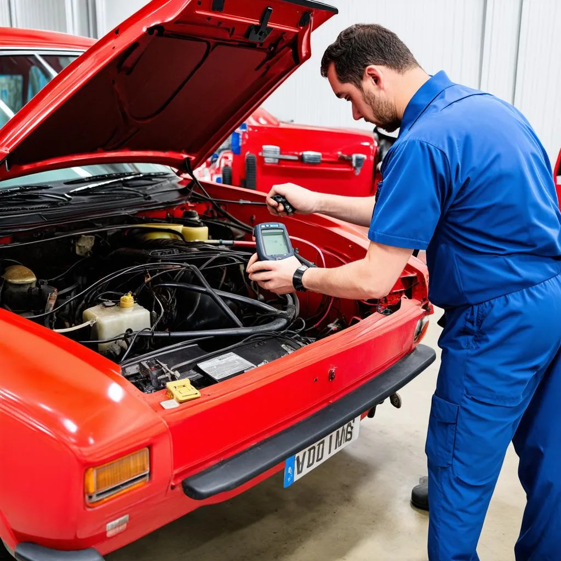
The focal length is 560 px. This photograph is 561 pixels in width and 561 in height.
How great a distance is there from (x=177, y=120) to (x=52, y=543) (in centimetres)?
184

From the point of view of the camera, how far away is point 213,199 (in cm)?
292

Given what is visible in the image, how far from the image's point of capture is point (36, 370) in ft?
4.38

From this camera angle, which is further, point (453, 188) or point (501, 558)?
point (501, 558)

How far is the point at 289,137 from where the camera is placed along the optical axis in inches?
193

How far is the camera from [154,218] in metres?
2.76

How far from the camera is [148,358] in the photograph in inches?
66.4

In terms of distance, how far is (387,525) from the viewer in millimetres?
2168

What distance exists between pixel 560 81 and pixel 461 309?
5.19 meters

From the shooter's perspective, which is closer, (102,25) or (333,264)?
(333,264)

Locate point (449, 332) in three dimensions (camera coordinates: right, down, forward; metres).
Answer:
(0.50, 0.15, 1.66)

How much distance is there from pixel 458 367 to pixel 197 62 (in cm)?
149

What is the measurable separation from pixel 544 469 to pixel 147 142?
2.05 meters

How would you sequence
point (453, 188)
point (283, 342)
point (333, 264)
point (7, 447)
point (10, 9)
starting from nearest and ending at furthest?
point (7, 447)
point (453, 188)
point (283, 342)
point (333, 264)
point (10, 9)

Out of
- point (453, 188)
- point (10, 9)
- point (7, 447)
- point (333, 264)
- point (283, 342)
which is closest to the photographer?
point (7, 447)

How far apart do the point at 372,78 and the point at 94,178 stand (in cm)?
148

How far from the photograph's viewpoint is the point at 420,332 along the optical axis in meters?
2.24

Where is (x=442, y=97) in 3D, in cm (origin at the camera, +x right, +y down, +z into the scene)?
(46, -51, 158)

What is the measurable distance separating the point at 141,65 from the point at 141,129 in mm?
468

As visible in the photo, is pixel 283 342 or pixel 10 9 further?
pixel 10 9

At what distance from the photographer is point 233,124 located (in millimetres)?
2656

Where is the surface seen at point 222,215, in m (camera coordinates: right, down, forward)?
(-0.31, -0.34, 2.97)

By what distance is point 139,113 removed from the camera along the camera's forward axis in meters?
2.37
